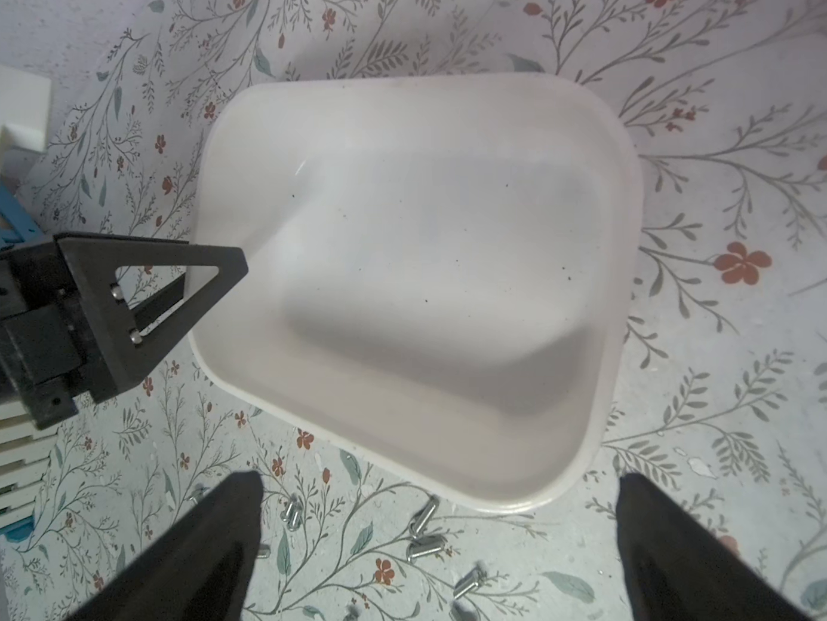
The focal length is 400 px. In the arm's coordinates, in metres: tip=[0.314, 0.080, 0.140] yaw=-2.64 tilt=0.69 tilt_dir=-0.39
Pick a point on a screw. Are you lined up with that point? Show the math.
Screw: pixel (430, 544)
Going straight down, the gripper lands at: (553, 386)
Error right in the image: about -0.073 m
Error up in the image: about -0.094 m
Image right, in the arm's axes = (cos(yaw), sin(yaw)) = (cos(-2.64), sin(-2.64)) = (-0.877, -0.481)
Image up, in the arm's axes = (-sin(yaw), cos(yaw)) = (0.481, -0.877)
Move = error right * image right + error up * image up = -0.073 * (-0.877, -0.481) + (-0.094) * (0.481, -0.877) = (0.019, 0.118) m
Target = tip + move = (0.314, 0.080) + (0.019, 0.118) = (0.333, 0.198) m
Length of the move = sqrt(0.019^2 + 0.118^2) = 0.120 m
Lined up (within 0.02 m)? 0.120 >= 0.02, so no
